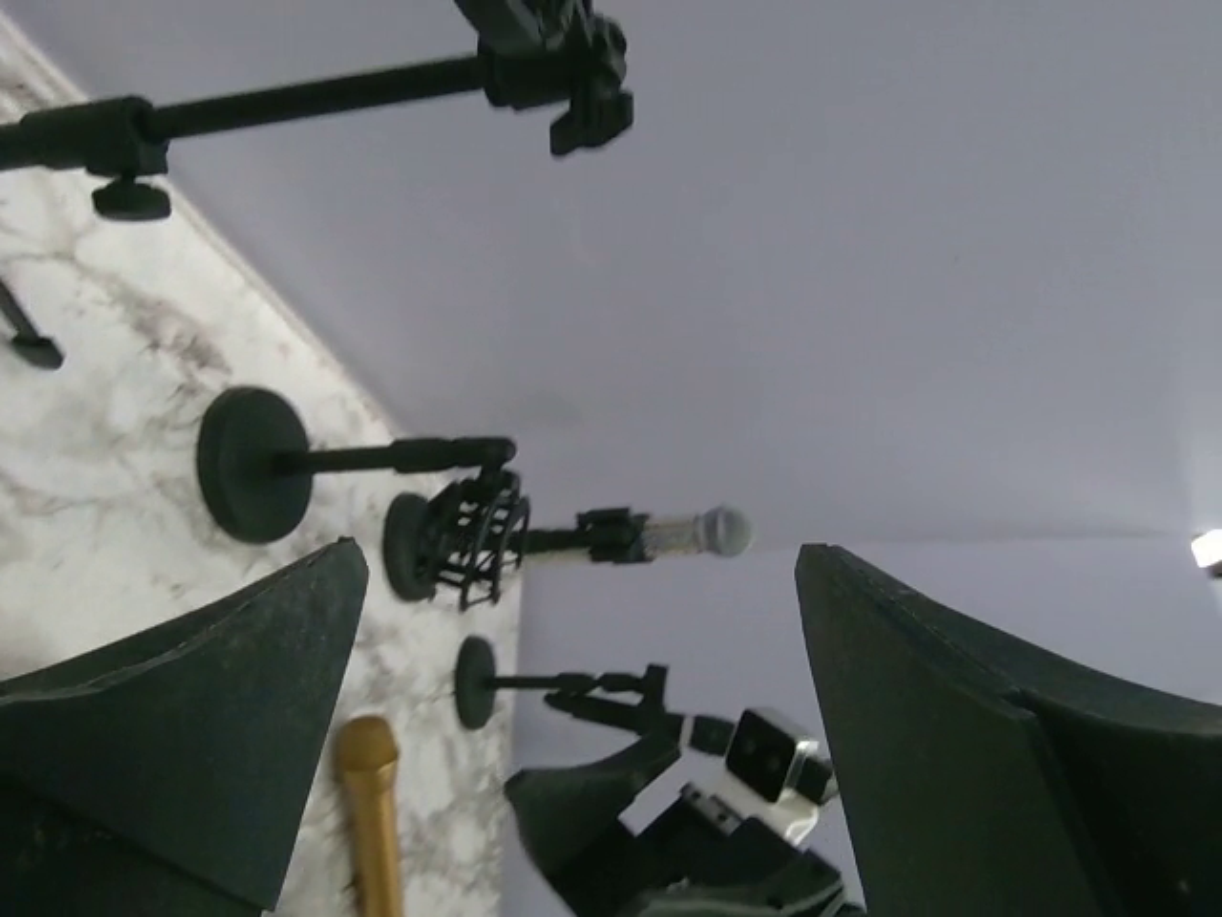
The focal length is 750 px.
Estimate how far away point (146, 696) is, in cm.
7.9
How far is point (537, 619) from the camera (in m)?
1.129
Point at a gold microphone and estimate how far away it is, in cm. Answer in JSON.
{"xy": [367, 753], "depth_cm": 58.2}
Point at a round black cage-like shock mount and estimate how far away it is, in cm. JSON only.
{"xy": [455, 539], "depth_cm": 45.9}
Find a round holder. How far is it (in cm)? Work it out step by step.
Pixel: (249, 428)
Edge pixels: (254, 388), (254, 543)
Apparent span = 543 − 388 = 155 px
Physical span ≈ 10.4 cm
Depth = focal length × physical span / apparent span = 750 × 10.4 / 155 = 50.3 cm
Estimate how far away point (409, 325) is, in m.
0.609
